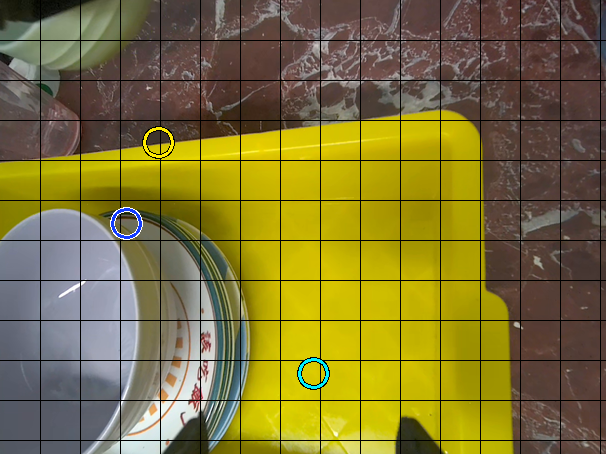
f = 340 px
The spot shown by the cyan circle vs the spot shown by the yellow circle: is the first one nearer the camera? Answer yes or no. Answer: Yes
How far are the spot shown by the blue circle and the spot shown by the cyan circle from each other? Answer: 18 cm
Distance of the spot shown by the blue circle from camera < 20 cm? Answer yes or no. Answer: No
